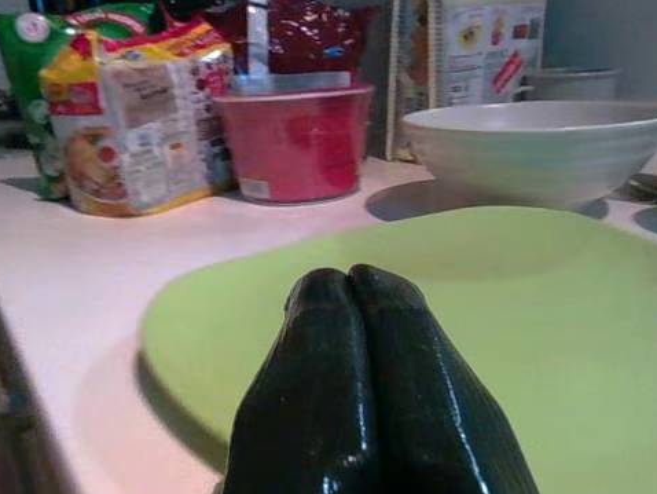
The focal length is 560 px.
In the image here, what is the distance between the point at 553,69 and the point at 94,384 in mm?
559

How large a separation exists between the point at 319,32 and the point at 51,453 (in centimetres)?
45.0

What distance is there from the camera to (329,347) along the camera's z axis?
7.1 cm

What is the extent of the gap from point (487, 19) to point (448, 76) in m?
0.07

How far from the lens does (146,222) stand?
42.5cm

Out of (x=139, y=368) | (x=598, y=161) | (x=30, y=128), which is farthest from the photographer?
(x=30, y=128)

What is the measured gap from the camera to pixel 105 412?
19.0cm

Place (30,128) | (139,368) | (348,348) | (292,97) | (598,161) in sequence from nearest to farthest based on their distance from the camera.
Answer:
(348,348) < (139,368) < (598,161) < (292,97) < (30,128)

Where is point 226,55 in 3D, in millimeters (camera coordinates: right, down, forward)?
(-92, -171, 491)

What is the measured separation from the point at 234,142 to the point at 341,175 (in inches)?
3.60

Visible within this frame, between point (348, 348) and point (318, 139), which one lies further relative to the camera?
point (318, 139)

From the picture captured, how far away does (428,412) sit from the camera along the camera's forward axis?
0.06 m

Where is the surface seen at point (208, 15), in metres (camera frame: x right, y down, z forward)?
(-0.122, -0.233, 0.551)

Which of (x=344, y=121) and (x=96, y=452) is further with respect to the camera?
(x=344, y=121)

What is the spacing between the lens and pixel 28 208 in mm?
488

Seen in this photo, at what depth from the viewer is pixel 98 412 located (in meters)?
0.19

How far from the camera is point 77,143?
430 mm

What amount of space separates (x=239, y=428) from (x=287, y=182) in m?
0.38

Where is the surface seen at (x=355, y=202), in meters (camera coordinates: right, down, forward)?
(0.021, -0.035, 0.447)

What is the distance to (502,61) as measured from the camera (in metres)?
0.56

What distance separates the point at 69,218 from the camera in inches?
17.71

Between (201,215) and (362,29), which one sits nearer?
(201,215)

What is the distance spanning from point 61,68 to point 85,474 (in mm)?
353
